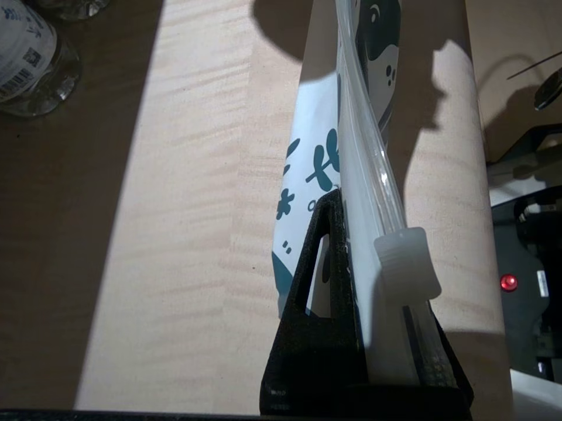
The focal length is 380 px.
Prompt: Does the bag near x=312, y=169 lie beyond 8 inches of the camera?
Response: No

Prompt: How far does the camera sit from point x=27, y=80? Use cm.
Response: 26.2 centimeters

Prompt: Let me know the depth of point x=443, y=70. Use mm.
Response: 197 millimeters

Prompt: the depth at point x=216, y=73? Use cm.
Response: 24.8 centimeters

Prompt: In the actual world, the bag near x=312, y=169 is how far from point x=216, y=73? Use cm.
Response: 14.4 centimeters

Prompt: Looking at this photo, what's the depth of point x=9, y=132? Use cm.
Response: 30.0 centimeters

